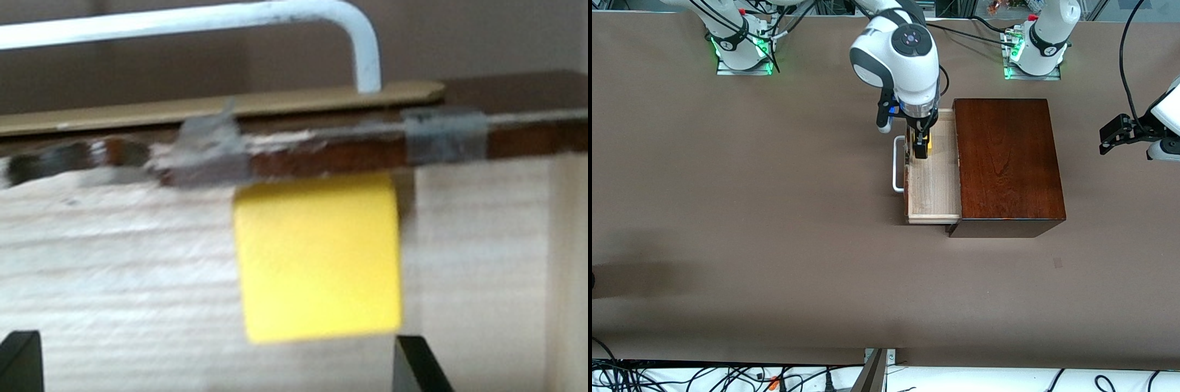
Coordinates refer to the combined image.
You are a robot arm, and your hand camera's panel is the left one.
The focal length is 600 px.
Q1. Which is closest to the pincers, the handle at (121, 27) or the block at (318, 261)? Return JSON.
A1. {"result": "block"}

